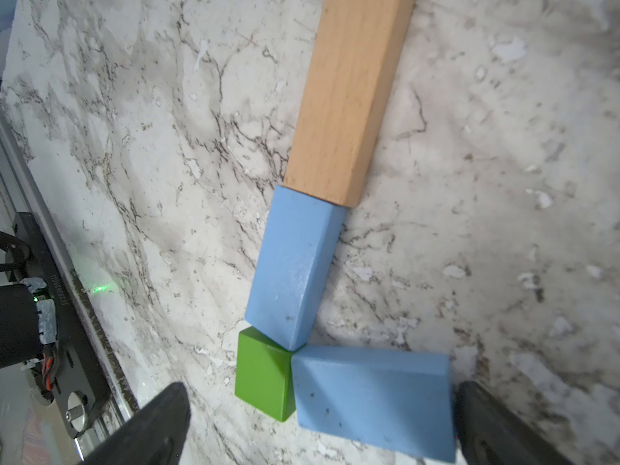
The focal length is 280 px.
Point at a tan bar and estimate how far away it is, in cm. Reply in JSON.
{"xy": [344, 98], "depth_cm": 9.9}
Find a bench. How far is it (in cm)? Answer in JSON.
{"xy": [558, 212], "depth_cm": 8.3}
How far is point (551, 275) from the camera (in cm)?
8.5
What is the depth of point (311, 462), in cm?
13.3
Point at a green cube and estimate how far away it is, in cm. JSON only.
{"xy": [264, 373], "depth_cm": 12.3}
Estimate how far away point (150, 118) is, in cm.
17.9
